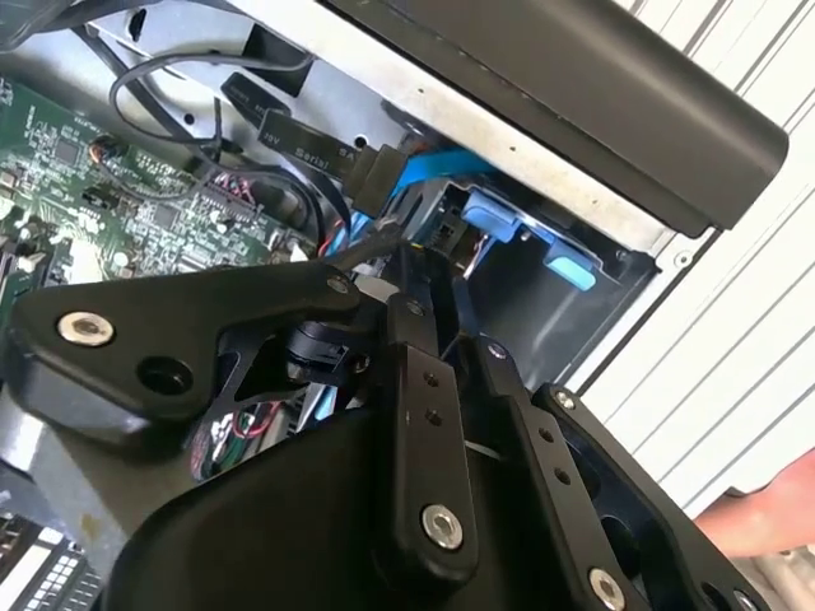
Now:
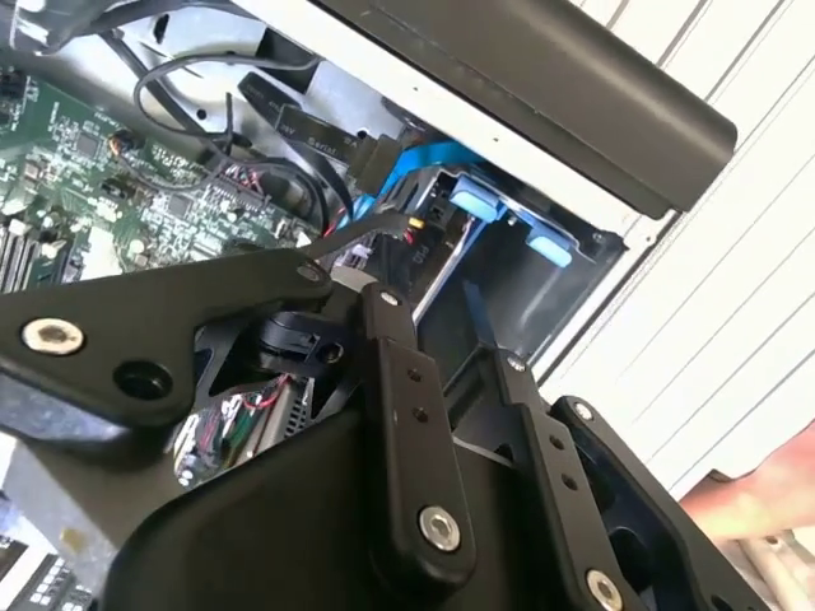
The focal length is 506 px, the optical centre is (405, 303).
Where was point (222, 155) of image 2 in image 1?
[210, 163]
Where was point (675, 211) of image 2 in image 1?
[715, 230]
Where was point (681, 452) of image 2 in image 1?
[696, 469]
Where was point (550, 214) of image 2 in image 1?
[572, 231]
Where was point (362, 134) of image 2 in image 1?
[360, 142]
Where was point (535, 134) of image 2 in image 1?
[557, 142]
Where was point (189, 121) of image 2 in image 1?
[175, 126]
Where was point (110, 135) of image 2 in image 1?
[90, 141]
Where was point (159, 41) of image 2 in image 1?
[136, 38]
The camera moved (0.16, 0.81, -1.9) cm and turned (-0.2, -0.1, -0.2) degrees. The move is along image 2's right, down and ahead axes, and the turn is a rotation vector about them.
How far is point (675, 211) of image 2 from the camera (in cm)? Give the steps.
Match in image 1: (715, 230)
Lens distortion: small
Corrected for the turn = (715, 230) rotated by (0.2, 0.1, 0.2) degrees = (717, 229)
Disparity in x = 717 - 675 = 42 px
Pixels from centre = 717 - 405 = 312 px
Depth = (focal length * move right - pixels from centre * move ahead) / disparity = (506 * 0.16 - 312 * (-1.9)) / 42 = (80.96 - (-592.8)) / 42 = 673.76 / 42 = 16.0 cm
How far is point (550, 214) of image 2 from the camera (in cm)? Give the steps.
Match in image 1: (572, 231)
Lens distortion: small
Corrected for the turn = (572, 231) rotated by (0.2, 0.1, 0.2) degrees = (573, 230)
Disparity in x = 573 - 550 = 23 px
Pixels from centre = 573 - 405 = 168 px
Depth = (focal length * move right - pixels from centre * move ahead) / disparity = (506 * 0.16 - 168 * (-1.9)) / 23 = (80.96 - (-319.2)) / 23 = 400.16 / 23 = 17.4 cm
